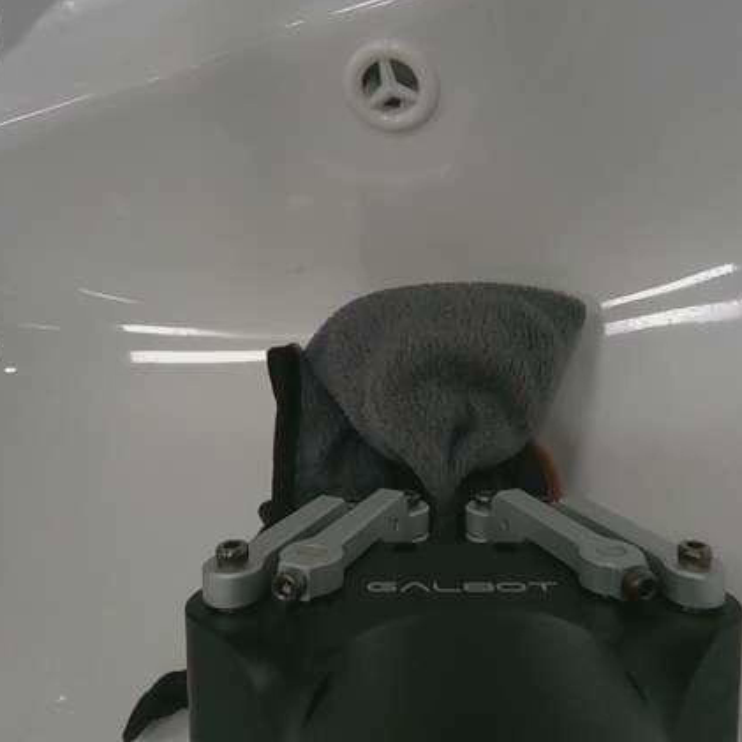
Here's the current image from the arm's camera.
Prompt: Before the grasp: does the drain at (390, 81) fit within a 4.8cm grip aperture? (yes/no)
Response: Yes

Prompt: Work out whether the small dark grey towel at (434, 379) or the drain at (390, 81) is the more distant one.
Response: drain

